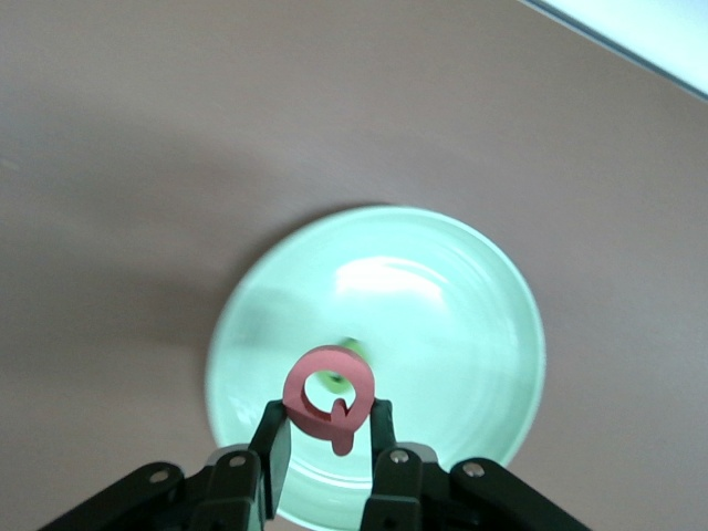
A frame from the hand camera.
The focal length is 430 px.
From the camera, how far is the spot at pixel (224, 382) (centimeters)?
23.1
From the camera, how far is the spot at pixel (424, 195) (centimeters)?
25.8
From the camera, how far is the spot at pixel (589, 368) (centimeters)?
30.0
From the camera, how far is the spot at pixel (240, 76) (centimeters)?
22.8
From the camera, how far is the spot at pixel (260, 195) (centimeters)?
23.8
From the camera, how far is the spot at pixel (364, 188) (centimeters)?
25.0
